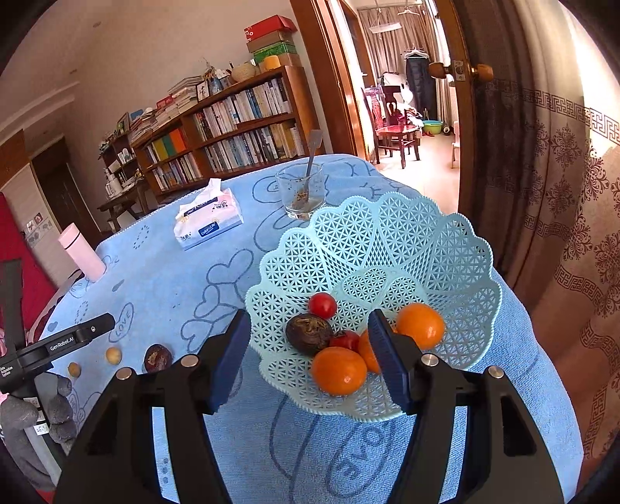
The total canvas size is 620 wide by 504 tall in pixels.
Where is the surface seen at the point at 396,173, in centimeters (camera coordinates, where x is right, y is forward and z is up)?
(94.0, 228.9, 84.7)

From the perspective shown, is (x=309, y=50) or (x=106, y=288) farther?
(x=309, y=50)

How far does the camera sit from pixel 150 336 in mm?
262

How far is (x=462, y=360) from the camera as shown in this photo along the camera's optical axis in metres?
0.119

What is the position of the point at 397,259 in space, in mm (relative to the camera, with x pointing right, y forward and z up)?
(96, 240, -5)

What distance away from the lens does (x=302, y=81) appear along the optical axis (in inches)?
40.69

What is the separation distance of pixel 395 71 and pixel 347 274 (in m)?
5.128

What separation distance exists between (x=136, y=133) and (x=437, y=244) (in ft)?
7.326

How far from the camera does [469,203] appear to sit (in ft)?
1.870

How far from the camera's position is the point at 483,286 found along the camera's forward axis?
5.71 inches

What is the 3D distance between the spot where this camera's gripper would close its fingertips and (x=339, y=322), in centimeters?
10.0

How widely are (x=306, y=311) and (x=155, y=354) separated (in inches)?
7.15

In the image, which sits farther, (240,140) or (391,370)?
(240,140)

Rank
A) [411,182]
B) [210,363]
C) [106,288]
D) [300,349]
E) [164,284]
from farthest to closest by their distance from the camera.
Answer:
[411,182]
[106,288]
[164,284]
[300,349]
[210,363]

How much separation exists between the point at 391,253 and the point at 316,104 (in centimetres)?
126.7

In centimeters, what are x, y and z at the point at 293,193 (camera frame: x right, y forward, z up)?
(-1.9, 34.8, 9.0)

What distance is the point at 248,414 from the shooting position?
0.168 m

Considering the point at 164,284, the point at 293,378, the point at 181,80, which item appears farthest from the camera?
the point at 181,80

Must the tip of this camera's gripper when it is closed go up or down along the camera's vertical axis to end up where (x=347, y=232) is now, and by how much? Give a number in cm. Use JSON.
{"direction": "up", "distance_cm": 6.1}

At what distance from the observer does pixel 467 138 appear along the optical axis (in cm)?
46.2

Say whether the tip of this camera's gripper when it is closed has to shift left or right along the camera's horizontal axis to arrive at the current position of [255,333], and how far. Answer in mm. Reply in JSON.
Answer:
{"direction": "left", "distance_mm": 44}

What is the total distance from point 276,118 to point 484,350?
130.3 centimetres

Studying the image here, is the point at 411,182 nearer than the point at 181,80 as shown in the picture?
No

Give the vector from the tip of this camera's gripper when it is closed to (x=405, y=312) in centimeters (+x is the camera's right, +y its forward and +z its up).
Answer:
(7.6, 4.2, -0.9)

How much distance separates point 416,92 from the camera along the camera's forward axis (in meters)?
3.235

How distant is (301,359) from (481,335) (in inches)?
5.59

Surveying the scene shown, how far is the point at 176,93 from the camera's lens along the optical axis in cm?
111.1
